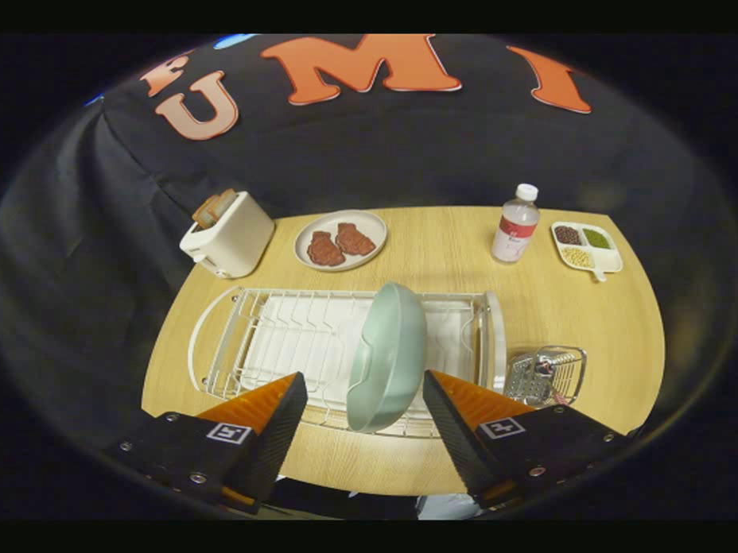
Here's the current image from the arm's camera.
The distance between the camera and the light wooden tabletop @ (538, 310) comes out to 352 millimeters.
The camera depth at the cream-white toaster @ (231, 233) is 478 millimeters.
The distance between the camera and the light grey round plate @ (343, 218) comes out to 562 millimeters.
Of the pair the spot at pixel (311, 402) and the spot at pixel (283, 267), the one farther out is the spot at pixel (283, 267).
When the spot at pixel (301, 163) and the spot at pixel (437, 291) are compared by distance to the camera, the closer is the spot at pixel (437, 291).
